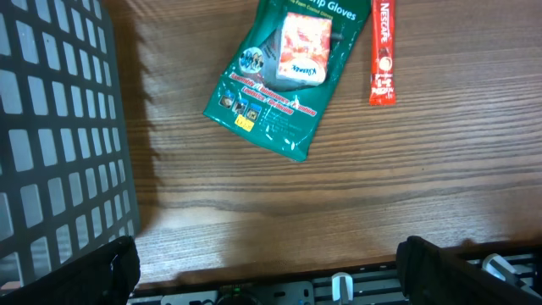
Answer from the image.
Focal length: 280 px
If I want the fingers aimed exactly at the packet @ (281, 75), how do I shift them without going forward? Move 1.2 centimetres to the right and 1.4 centimetres up to align with the packet @ (281, 75).
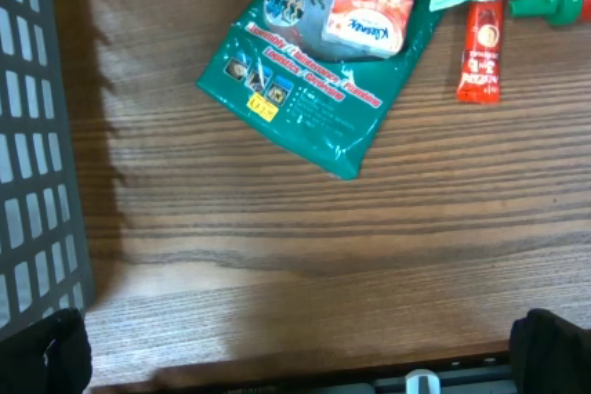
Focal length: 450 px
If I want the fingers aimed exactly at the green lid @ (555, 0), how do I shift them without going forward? Move 17.9 centimetres to the right and 4.4 centimetres up to align with the green lid @ (555, 0).
